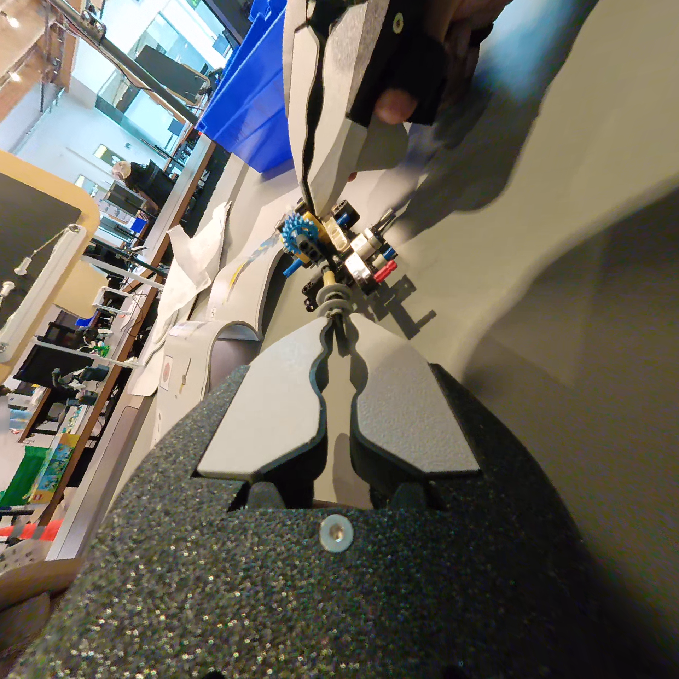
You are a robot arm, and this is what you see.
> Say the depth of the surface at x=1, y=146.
483.1 cm
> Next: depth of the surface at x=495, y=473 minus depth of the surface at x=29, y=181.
-35.2 cm
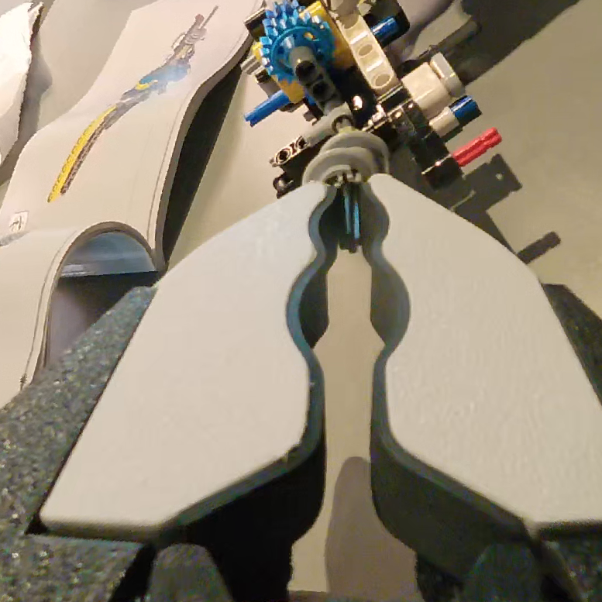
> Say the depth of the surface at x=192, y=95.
26.6 cm
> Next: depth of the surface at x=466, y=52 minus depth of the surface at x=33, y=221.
-10.2 cm
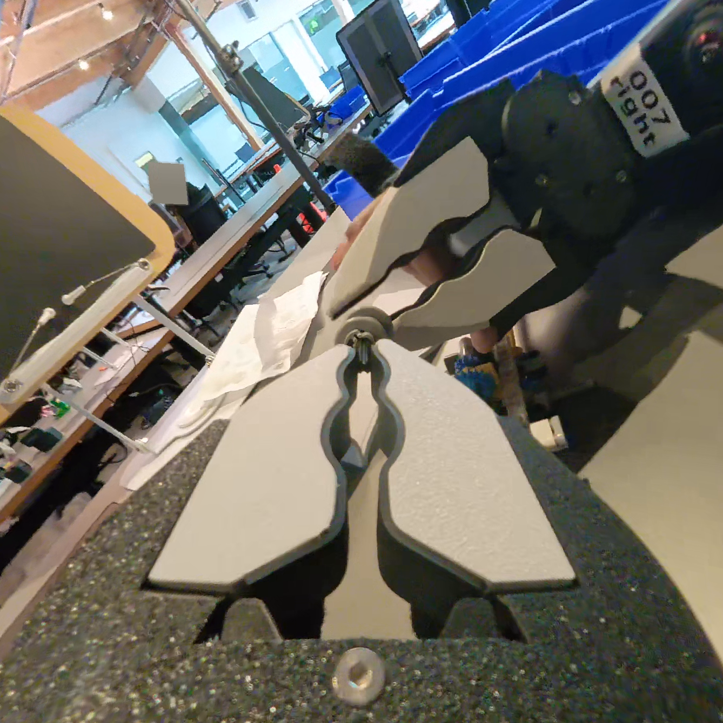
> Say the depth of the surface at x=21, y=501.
133.5 cm
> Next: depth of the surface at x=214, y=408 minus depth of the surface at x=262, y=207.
-176.1 cm
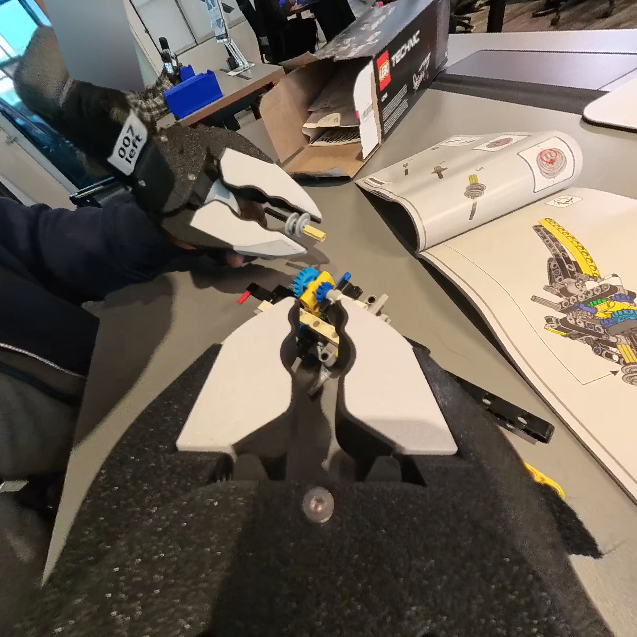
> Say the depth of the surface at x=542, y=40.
40.1 cm
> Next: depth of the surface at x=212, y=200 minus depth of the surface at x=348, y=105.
-17.9 cm
